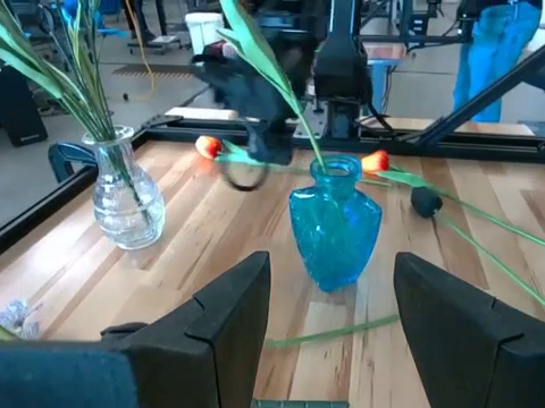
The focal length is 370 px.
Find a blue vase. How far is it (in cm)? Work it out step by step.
Pixel: (335, 213)
Endpoints: (296, 237), (376, 204)
Apparent size = sqrt((376 - 296)**2 + (237 - 204)**2) = 87 px
Physical size ~ 8.1 cm
Distance from the camera = focal length * physical size / apparent size = 370 * 8.1 / 87 = 34.4 cm
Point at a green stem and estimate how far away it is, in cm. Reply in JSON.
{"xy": [441, 217], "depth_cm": 47.8}
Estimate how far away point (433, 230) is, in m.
0.454
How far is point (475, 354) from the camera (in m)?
0.067
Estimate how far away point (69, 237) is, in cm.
45.2
